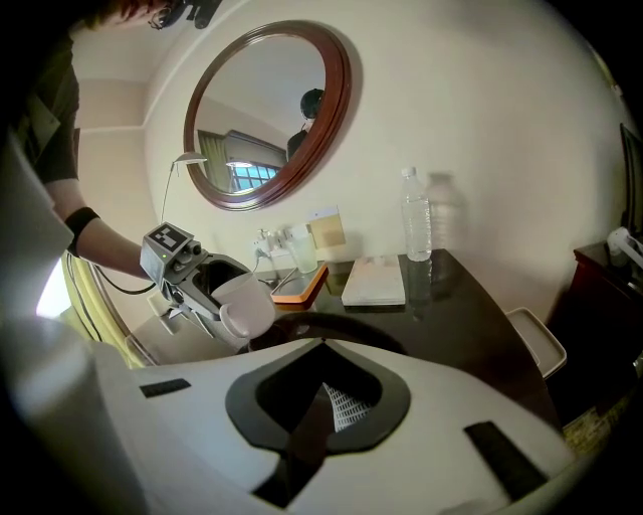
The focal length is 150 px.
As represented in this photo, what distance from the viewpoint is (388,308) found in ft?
0.782

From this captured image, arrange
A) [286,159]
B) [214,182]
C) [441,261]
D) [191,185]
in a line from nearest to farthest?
[441,261], [286,159], [214,182], [191,185]

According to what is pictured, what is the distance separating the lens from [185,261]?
200 millimetres

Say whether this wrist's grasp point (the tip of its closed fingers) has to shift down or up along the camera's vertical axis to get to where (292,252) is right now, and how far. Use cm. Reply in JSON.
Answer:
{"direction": "up", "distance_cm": 7.0}

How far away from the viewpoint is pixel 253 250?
591 millimetres

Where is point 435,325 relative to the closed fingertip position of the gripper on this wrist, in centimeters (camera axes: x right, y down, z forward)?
(16.2, 3.9, 6.9)

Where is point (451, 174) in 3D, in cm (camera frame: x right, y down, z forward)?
(32.8, -21.9, 29.3)

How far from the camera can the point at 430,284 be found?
254mm

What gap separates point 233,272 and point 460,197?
1.873ft

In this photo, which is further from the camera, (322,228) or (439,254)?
(322,228)

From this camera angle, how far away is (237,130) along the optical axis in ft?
1.358

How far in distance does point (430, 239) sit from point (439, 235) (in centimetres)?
7.6

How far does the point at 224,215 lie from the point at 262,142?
1.142ft

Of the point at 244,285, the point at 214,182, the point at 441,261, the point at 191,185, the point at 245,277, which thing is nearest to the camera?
the point at 244,285

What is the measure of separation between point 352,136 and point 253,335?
50.1 cm

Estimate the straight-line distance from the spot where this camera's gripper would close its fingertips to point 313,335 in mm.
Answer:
142

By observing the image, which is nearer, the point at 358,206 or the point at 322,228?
the point at 358,206

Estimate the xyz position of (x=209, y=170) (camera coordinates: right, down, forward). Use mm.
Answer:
(-502, -390, 516)

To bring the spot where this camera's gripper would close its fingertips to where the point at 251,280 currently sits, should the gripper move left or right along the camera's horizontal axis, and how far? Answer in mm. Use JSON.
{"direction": "left", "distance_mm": 106}

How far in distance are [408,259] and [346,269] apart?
0.171 m

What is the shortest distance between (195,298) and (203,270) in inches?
2.91

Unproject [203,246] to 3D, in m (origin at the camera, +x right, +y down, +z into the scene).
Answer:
(-0.670, -0.070, 0.714)

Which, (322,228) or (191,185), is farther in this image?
(191,185)

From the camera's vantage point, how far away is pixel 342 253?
47.7 cm

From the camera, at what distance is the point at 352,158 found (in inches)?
14.21

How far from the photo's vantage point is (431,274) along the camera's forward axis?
0.280 m

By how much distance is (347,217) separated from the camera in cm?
42.9
